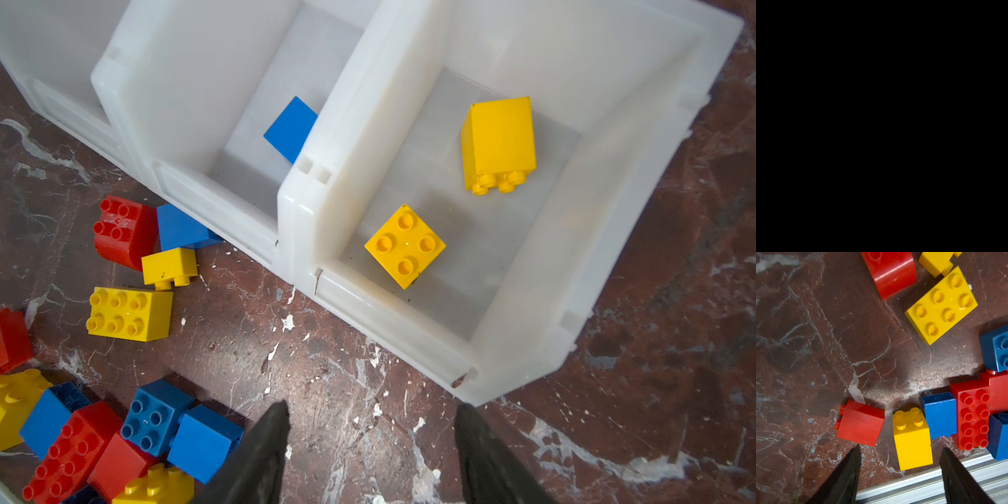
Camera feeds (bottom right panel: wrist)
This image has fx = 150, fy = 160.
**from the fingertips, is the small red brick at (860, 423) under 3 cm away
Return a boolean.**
false

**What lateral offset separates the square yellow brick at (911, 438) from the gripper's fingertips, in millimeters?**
11 mm right

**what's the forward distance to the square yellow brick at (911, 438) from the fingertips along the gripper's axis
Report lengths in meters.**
about 0.030 m

